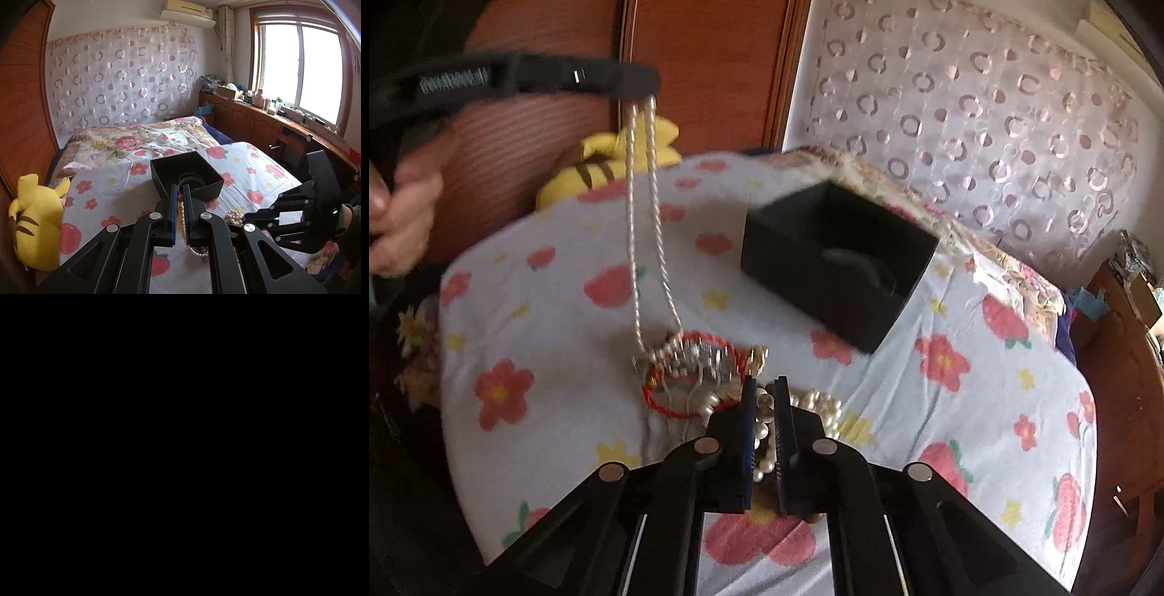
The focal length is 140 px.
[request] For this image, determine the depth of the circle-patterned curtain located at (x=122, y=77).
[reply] About 1.60 m.
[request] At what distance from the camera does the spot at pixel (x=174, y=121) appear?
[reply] About 1.45 m.
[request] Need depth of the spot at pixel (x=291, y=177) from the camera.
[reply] About 0.36 m.
